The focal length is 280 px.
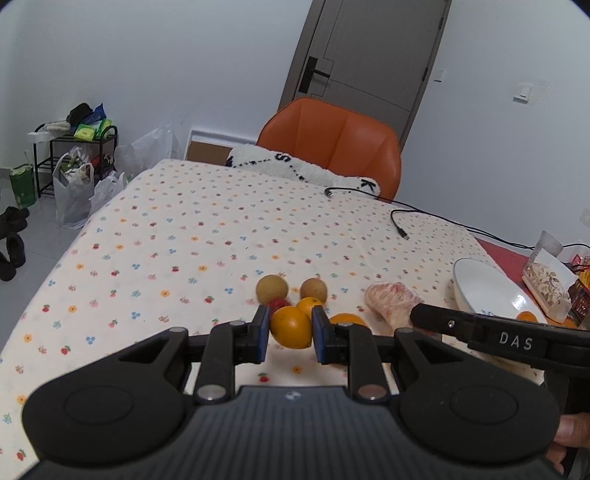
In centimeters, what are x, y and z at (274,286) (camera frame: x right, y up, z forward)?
(-1.5, -3.1, 22.0)

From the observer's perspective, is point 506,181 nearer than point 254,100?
Yes

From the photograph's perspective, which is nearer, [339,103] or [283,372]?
[283,372]

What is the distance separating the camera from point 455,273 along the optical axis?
300mm

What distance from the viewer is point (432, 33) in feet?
4.06

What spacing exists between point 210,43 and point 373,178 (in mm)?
1252

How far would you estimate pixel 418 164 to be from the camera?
1525mm

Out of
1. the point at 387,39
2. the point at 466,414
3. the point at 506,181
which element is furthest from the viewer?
the point at 387,39

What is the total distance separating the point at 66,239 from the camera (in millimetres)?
1165

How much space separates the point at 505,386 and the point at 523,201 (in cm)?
116.5

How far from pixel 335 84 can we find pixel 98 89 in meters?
1.50

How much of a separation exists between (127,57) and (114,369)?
1.85m

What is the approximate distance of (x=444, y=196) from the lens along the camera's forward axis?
1.28 meters

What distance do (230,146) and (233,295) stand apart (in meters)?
1.45

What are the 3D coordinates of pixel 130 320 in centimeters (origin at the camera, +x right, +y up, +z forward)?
(-11.9, -5.3, 17.1)

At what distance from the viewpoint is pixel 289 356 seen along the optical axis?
19.1 cm

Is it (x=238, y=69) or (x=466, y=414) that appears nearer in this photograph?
(x=466, y=414)

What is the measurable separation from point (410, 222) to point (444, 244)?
3.26 inches

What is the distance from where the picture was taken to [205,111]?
1.44 meters

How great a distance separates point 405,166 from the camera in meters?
1.66

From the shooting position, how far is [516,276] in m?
0.48

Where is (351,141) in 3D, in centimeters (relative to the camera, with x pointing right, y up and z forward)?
(19.6, 35.1, 85.6)

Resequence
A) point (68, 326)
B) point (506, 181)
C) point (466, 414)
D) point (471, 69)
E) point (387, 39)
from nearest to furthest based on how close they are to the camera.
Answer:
point (466, 414)
point (68, 326)
point (506, 181)
point (471, 69)
point (387, 39)
